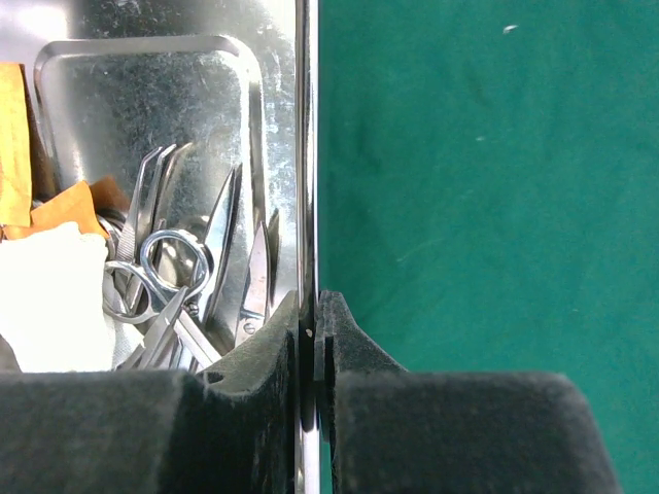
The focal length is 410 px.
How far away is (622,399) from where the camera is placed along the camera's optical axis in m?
0.26

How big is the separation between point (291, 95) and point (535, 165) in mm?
153

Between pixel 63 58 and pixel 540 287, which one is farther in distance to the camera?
pixel 540 287

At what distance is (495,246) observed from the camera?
239 mm

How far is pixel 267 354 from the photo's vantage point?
0.283 feet

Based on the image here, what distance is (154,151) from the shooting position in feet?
0.51

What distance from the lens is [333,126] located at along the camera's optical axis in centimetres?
22.6

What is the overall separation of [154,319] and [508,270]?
19.4 cm

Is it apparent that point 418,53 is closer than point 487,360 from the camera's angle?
Yes

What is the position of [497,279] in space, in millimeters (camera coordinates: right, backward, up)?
(100, -243, -18)

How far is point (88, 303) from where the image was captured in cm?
15.6

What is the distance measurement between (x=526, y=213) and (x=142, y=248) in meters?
0.20

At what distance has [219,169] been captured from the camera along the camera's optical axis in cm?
15.7

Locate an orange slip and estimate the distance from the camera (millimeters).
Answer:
[21,113], 154 millimeters

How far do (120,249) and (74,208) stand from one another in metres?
0.02

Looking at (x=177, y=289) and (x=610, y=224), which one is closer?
(x=177, y=289)

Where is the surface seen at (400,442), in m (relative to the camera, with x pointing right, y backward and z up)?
(0.005, -0.030, -0.015)

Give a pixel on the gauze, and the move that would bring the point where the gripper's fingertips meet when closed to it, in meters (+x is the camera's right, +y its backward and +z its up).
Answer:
[51,298], offset (-0.101, -0.005, -0.001)

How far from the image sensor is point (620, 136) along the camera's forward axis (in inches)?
8.76
